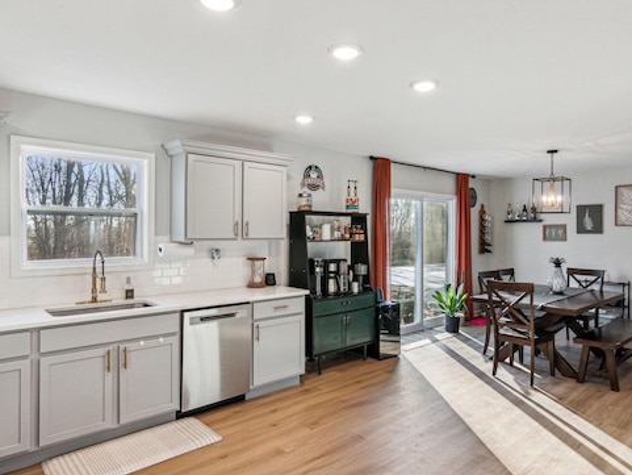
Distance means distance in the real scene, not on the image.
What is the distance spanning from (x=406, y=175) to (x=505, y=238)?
9.13 ft

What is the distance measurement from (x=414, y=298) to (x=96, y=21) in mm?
5428

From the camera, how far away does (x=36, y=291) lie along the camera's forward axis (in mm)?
3429

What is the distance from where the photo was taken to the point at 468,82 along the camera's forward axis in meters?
2.93

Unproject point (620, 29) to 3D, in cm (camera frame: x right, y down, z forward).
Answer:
(147, -100, 212)

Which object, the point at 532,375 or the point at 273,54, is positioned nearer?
the point at 273,54

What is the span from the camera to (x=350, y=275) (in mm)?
5170

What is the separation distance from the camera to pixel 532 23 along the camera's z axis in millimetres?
2089

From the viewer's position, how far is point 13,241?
132 inches

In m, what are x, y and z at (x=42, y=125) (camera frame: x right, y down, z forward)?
(-2.01, -0.82, 3.44)

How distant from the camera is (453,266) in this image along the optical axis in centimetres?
707

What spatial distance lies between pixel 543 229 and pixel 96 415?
22.6 feet

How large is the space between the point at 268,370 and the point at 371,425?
106cm

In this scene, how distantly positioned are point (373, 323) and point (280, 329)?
4.56 feet

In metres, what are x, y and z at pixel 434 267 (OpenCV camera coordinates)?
(1.83, 0.47, 6.97)

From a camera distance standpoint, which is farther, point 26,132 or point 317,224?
point 317,224

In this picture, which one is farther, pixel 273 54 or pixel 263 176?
pixel 263 176

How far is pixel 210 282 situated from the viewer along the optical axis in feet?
14.3

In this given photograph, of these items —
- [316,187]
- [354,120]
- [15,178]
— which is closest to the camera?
[15,178]

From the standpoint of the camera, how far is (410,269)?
660 centimetres

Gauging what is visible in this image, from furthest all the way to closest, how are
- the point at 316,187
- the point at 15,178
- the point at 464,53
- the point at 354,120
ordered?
the point at 316,187 > the point at 354,120 > the point at 15,178 > the point at 464,53

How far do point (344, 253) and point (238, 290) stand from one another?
1.56 metres

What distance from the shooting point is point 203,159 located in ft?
13.0
